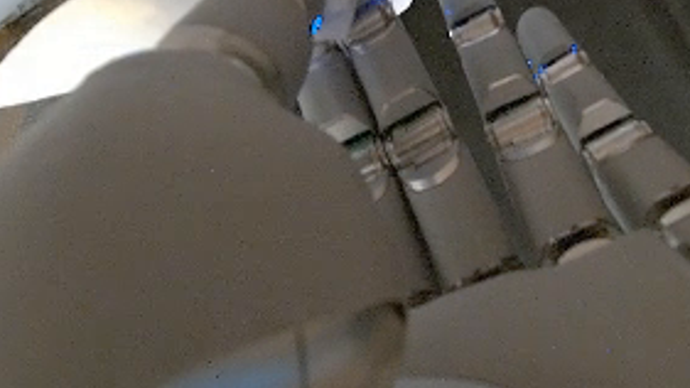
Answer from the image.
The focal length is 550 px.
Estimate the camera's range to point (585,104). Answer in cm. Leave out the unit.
11.7
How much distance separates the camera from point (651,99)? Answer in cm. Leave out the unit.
37.5
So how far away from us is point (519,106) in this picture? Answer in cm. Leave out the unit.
11.7
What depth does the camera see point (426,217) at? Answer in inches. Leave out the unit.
4.3
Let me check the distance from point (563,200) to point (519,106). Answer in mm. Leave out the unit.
24
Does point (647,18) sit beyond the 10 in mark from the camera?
yep
